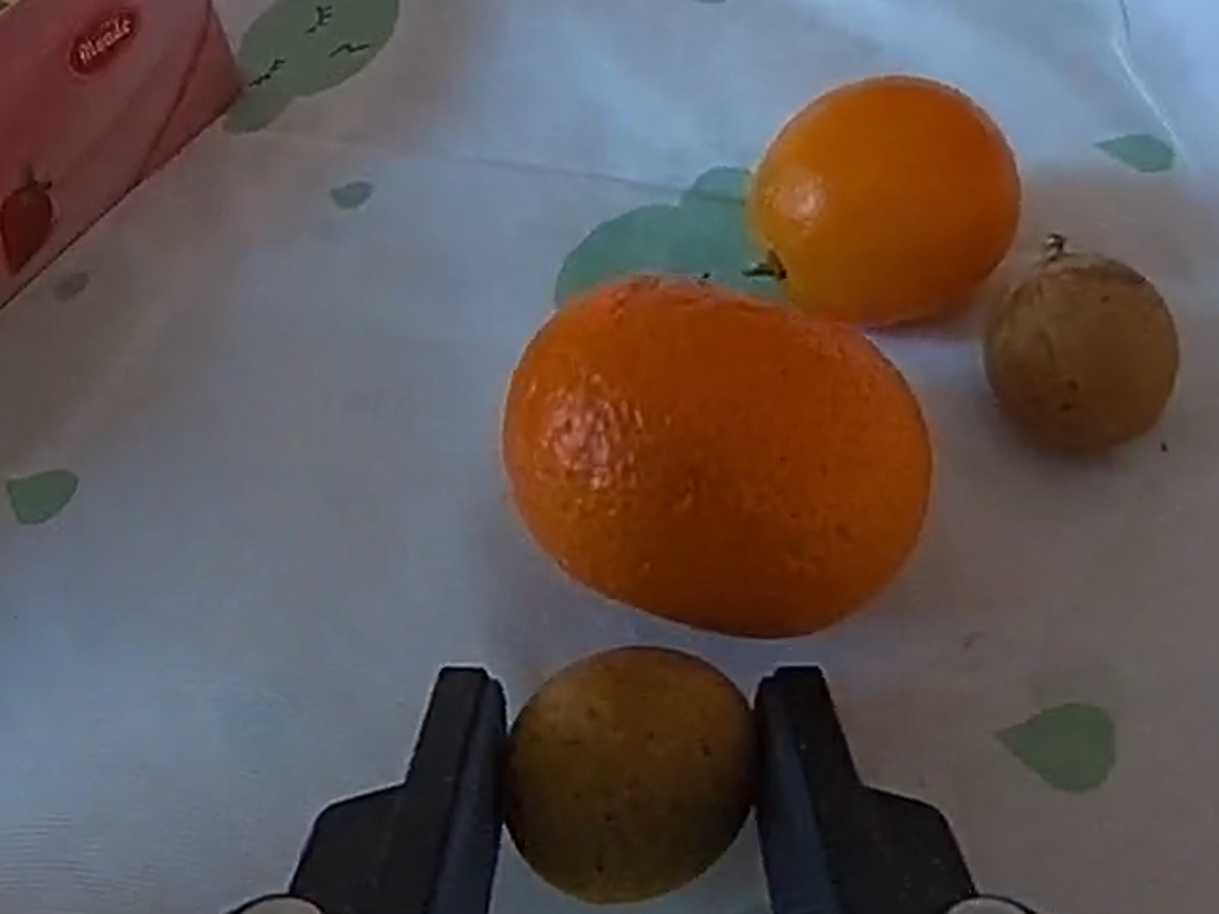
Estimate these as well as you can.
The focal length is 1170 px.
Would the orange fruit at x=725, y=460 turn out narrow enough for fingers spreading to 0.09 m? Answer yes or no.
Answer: yes
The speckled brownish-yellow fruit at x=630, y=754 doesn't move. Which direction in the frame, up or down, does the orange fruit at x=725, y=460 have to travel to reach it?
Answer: down
